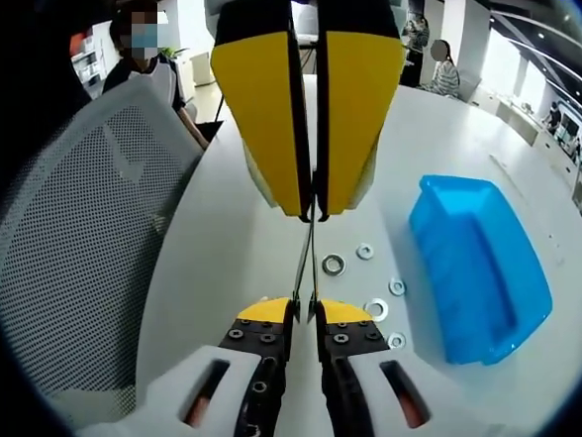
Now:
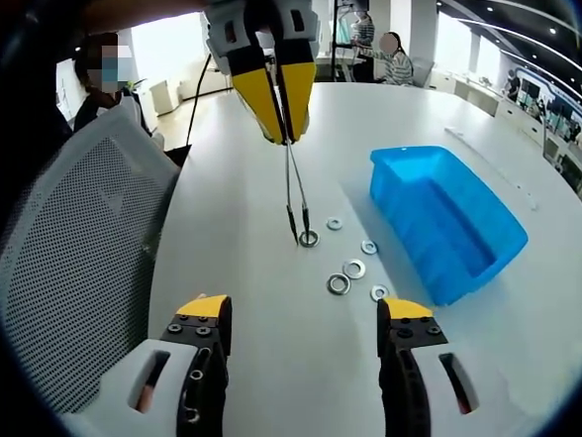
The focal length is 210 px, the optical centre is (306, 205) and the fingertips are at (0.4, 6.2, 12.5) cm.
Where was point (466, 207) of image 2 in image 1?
[502, 255]
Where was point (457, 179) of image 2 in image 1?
[500, 222]
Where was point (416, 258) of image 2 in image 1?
[443, 308]
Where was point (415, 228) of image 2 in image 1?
[449, 272]
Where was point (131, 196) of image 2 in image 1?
[149, 170]
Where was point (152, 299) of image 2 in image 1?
[152, 292]
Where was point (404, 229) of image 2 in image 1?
[438, 272]
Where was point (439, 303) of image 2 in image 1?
[452, 361]
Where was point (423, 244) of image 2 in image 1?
[453, 293]
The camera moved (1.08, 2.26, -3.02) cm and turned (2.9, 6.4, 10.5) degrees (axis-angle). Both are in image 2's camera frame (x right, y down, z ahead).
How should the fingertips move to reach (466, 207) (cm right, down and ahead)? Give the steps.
In image 1: (502, 255)
Lens distortion: too large to triangulate
Depth by eye ≈ 19.9 cm
Right of the camera ≈ 19.3 cm
Down from the camera ≈ 0.2 cm
From the fingertips = (right, down, depth) - fingertips = (19.3, 0.2, 19.9) - (0.4, 6.2, 12.5) = (18.9, -6.0, 7.4) cm
Would the fingertips close on that exact spot? no
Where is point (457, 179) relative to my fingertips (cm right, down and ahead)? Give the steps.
In image 1: (500, 222)
Lens distortion: noticeable, but triangulation still works here
Corrected for the turn = (500, 222) rotated by (-2.9, -6.4, -10.5) degrees = (461, 200)
Disparity in y = 200 - 179 = 21 px
Pixels from centre = 200 - 205 = -5 px
Depth = (focal length × move down - pixels from centre × move ahead) / disparity = (210 × 2.26 - (-5) × (-3.02)) / 21 = (474.6 - 15.1) / 21 = 459.5 / 21 = 21.9 cm
Right of the camera ≈ 19.6 cm
Down from the camera ≈ -3.4 cm
From the fingertips = (right, down, depth) - fingertips = (19.6, -3.4, 21.9) - (0.4, 6.2, 12.5) = (19.2, -9.6, 9.4) cm
Would the fingertips close on that exact spot? no
